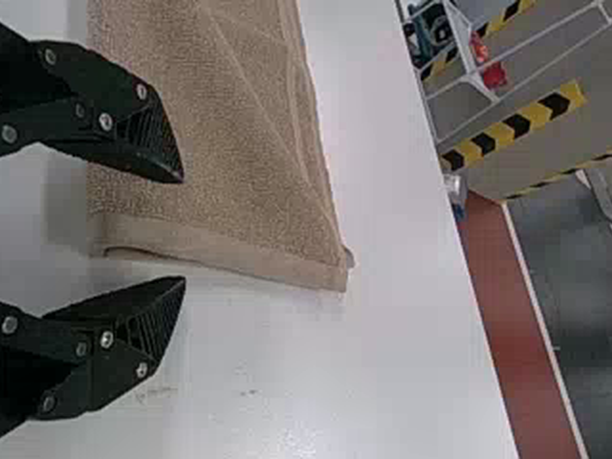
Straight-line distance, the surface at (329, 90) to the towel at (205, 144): 18.3 cm.
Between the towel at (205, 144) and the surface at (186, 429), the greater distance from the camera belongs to the towel at (205, 144).
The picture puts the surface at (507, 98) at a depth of 205.2 cm.
